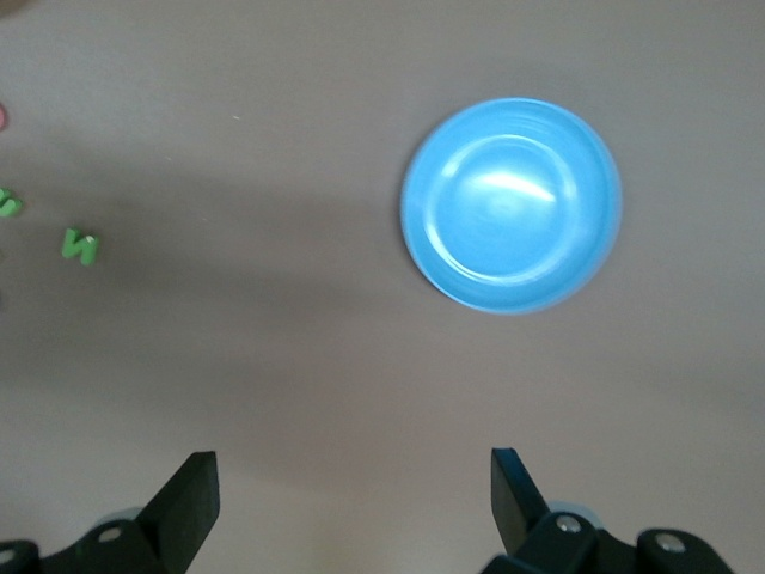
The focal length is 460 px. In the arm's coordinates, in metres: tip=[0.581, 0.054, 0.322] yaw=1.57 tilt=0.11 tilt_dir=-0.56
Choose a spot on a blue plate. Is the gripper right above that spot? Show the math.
Blue plate: at (510, 200)
Where the gripper would land: (389, 282)
Offset right in the image: about 0.118 m
Offset up in the image: about 0.082 m
Image right, in the arm's axes = (cos(yaw), sin(yaw)) = (cos(1.57), sin(1.57)) = (0.001, 1.000)
Image up, in the arm's axes = (-sin(yaw), cos(yaw)) = (-1.000, 0.001)
Move = offset right * image right + offset up * image up = 0.118 * (0.001, 1.000) + 0.082 * (-1.000, 0.001) = (-0.082, 0.118) m
Goal = tip + move = (0.581, 0.054) + (-0.082, 0.118) = (0.499, 0.172) m
Length of the move = sqrt((-0.082)^2 + 0.118^2) = 0.144 m
Lined up (within 0.02 m)? 0.144 >= 0.02, so no
